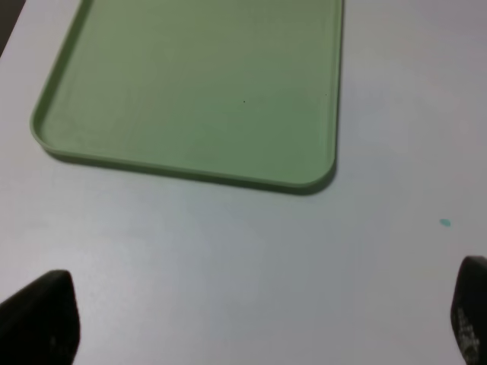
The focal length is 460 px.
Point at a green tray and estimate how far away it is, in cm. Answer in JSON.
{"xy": [214, 90], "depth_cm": 44.4}
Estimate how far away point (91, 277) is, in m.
0.357
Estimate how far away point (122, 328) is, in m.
0.339
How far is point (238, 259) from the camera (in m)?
0.366
